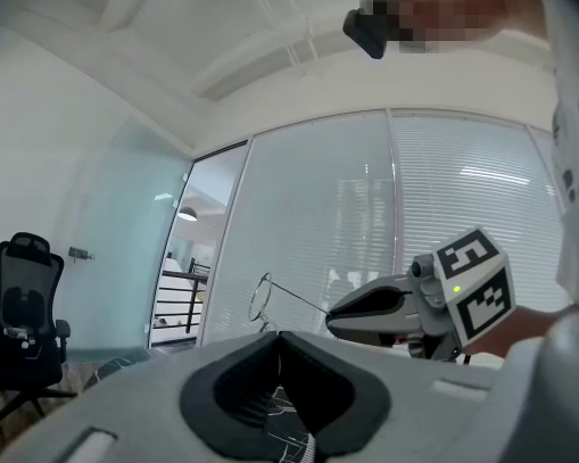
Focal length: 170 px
Tell me the distance from the viewpoint to the spot at <394, 120>. Report lengths in inches. Round it.
=> ~38 inches
Tell me the distance from the viewpoint to the spot at <145, 275>. Report lengths in inches. Round it.
=> ~57 inches
Tell me the distance from the viewpoint to the spot at <228, 332>. Report lengths in inches. Round it.
=> ~37 inches
Tell me the distance from the viewpoint to the spot at <422, 163>. Report lengths in inches. Round it.
=> ~32 inches
Tell me the distance from the viewpoint to the spot at <267, 241>. Report lengths in inches. Round it.
=> ~41 inches
Tell me the distance from the viewpoint to the spot at <163, 257>. Report lengths in inches. Round it.
=> ~64 inches
